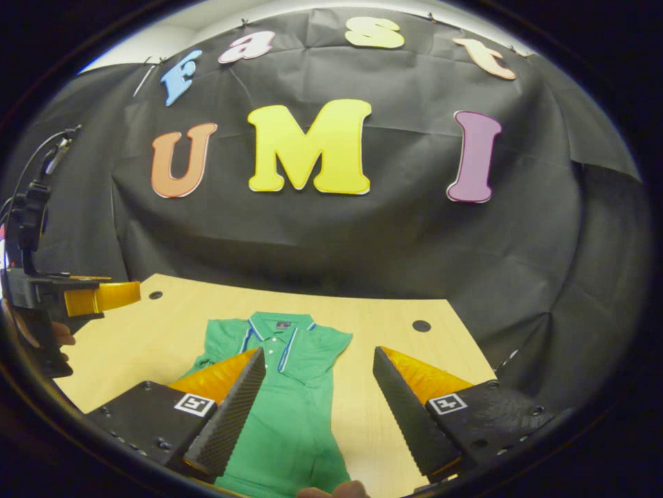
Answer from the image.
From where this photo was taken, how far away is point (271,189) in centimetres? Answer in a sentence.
The estimated depth of point (271,189) from the camera is 60.2 cm.
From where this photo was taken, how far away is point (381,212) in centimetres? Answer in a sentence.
The estimated depth of point (381,212) from the camera is 58.8 cm.
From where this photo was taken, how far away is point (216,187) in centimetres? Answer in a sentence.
The estimated depth of point (216,187) from the camera is 60.8 cm.
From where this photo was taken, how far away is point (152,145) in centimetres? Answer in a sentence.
The estimated depth of point (152,145) from the camera is 56.0 cm.
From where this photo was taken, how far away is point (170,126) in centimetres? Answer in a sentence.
The estimated depth of point (170,126) from the camera is 54.1 cm.
